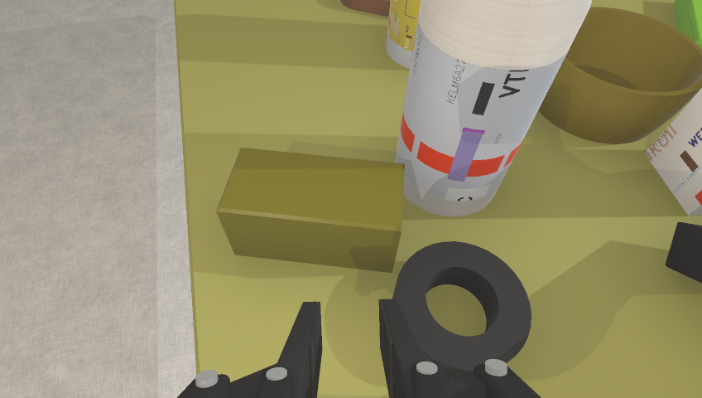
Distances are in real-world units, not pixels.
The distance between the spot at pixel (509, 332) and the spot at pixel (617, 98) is 15.7 centimetres.
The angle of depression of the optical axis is 53°.
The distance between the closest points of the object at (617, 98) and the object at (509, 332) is 12.5 centimetres.
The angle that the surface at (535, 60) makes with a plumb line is 0°.
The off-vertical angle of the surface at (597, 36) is 5°.
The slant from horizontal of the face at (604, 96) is 89°.
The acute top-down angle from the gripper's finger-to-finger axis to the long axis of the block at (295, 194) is 9°.
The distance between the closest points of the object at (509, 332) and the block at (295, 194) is 0.5 centimetres.
